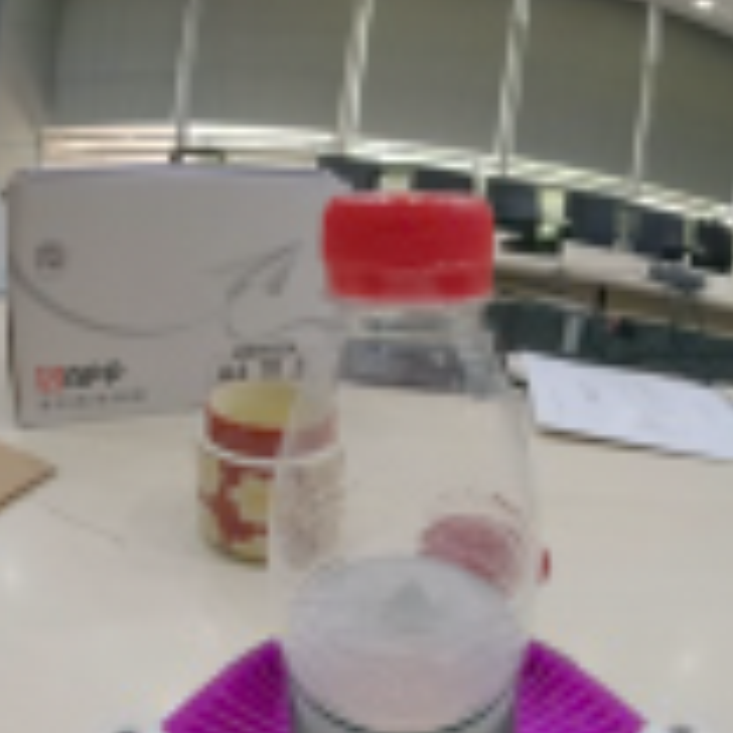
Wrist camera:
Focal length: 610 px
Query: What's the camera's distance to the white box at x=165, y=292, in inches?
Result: About 20.1 in.
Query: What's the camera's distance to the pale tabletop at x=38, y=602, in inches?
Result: About 11.7 in.
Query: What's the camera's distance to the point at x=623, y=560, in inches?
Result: About 15.5 in.
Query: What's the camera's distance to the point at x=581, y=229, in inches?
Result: About 192.4 in.
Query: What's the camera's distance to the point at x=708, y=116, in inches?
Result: About 198.8 in.
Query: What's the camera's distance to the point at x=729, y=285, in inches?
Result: About 84.5 in.
